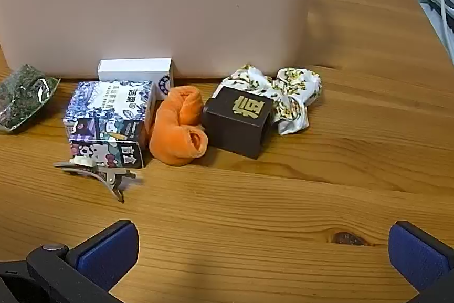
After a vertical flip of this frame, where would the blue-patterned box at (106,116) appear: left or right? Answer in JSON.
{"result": "left"}
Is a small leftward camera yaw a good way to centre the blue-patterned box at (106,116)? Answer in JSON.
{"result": "yes"}
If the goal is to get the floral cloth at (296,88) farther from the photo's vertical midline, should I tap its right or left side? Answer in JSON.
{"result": "left"}
